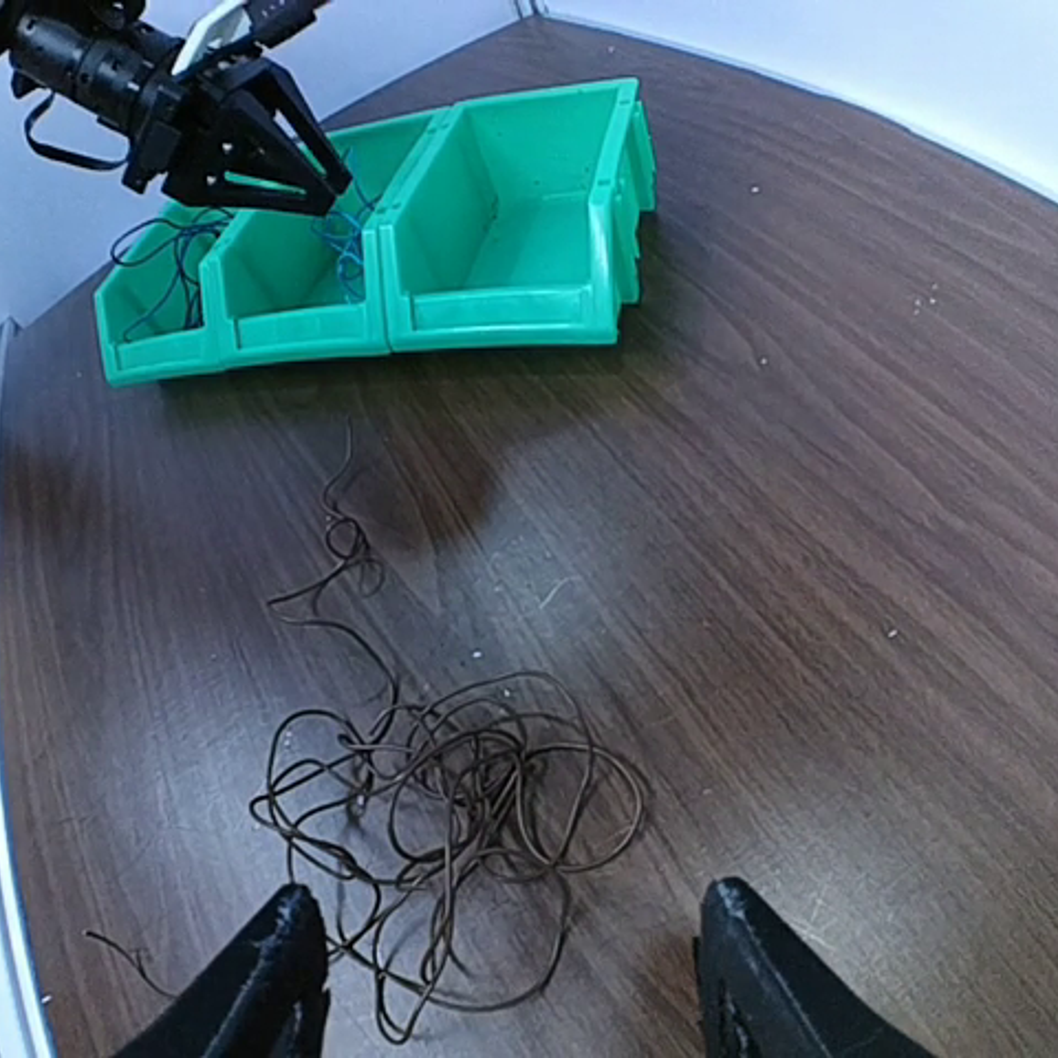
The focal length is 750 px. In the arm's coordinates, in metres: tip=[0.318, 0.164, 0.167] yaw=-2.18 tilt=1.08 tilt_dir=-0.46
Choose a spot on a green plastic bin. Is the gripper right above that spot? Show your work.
Green plastic bin: pixel (505, 232)
Going straight down, the gripper lands at: (648, 968)
Gap right in the image ≈ -0.035 m
Gap up in the image ≈ 0.414 m
Image right, in the arm's axes = (cos(yaw), sin(yaw)) = (cos(-2.18), sin(-2.18)) = (-0.572, -0.820)
Image up, in the arm's axes = (-sin(yaw), cos(yaw)) = (0.820, -0.572)
Move = gap right * image right + gap up * image up = -0.035 * (-0.572, -0.820) + 0.414 * (0.820, -0.572) = (0.359, -0.208) m
New position = tip + move = (0.318, 0.164) + (0.359, -0.208) = (0.677, -0.044) m
Length of the move = sqrt(0.359^2 + (-0.208)^2) = 0.415 m
Lined up (within 0.02 m)? 0.415 >= 0.02, so no
